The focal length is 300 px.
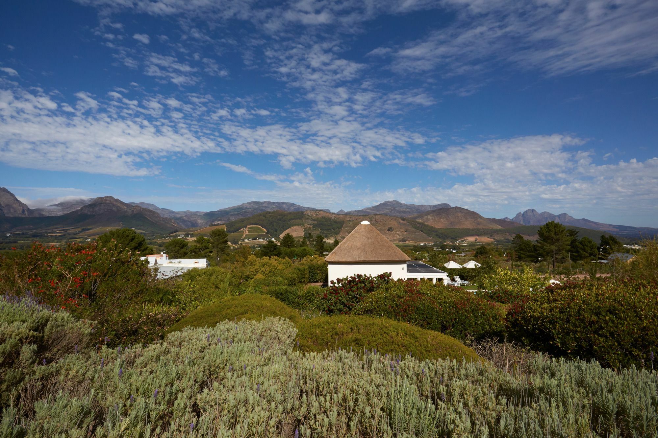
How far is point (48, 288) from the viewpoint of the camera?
7.23 m

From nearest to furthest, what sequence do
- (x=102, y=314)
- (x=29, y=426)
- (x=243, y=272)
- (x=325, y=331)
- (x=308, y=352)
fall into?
(x=29, y=426) → (x=308, y=352) → (x=325, y=331) → (x=102, y=314) → (x=243, y=272)

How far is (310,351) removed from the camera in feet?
15.9

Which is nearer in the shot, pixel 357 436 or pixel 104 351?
pixel 357 436

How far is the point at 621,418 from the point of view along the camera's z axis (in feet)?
6.88

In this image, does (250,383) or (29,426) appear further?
(250,383)

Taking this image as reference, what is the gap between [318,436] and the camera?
210 cm

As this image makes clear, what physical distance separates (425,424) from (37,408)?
97.7 inches

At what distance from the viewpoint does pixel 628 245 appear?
170 feet

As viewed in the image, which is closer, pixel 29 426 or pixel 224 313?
pixel 29 426

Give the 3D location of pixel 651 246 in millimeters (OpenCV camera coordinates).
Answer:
(22035, 1888, 20641)

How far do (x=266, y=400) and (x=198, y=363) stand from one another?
3.43 ft

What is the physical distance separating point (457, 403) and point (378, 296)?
19.4 ft

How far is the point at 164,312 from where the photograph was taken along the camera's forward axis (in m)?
7.68

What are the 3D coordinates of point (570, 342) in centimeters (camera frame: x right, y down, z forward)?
(360, 185, 450)

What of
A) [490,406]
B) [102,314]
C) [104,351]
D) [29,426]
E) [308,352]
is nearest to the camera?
[29,426]

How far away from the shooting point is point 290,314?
7.46 m

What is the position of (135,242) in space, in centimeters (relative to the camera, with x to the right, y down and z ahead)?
(-2058, 245, 3212)

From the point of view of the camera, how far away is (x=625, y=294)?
456 centimetres

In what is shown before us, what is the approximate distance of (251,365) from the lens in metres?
3.06

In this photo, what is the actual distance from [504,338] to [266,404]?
19.2ft

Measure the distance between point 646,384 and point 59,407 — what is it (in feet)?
14.6

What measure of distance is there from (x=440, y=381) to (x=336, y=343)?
8.03 feet
